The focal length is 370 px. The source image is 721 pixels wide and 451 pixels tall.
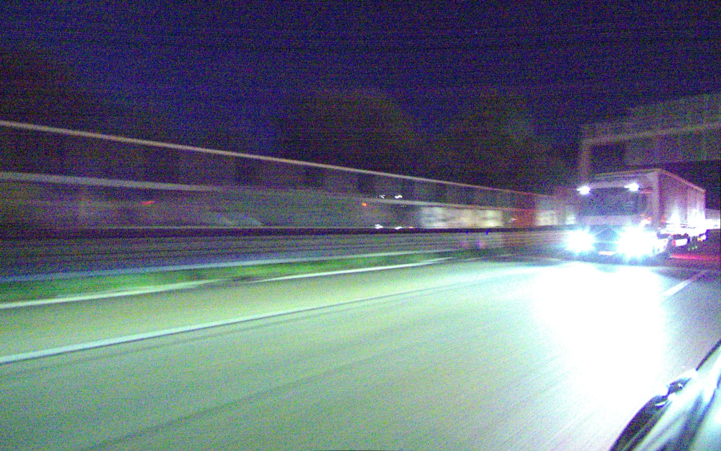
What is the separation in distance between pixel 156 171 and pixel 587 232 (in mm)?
16778

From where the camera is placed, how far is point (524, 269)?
1237 centimetres

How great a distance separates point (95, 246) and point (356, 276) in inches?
243

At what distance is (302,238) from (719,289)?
34.2 ft

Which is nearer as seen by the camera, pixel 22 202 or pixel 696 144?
pixel 22 202

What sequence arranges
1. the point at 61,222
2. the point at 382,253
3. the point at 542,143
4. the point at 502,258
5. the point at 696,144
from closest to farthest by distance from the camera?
1. the point at 61,222
2. the point at 382,253
3. the point at 502,258
4. the point at 696,144
5. the point at 542,143

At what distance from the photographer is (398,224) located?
1635 cm

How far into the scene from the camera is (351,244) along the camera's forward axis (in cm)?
1215

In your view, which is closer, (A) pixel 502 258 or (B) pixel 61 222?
(B) pixel 61 222

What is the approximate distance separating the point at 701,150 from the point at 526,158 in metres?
10.3

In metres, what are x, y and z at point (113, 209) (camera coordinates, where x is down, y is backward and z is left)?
(-0.28, -9.42, 6.11)

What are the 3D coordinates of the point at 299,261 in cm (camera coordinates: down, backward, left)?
(116, -1126, 171)

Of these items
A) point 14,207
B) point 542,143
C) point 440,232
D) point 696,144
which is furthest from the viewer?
point 542,143

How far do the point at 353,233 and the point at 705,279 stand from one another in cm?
1069

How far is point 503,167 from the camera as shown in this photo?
25.8m

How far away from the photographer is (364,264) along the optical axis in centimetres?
1250

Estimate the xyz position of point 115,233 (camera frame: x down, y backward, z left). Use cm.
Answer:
(30, -931, 601)

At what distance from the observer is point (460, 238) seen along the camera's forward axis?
16.2 meters

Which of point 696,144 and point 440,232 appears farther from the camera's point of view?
point 696,144

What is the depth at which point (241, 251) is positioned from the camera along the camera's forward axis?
9707 millimetres

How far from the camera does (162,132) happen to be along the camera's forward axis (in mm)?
10678

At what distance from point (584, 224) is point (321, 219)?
11408 millimetres

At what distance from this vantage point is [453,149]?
25.7 m
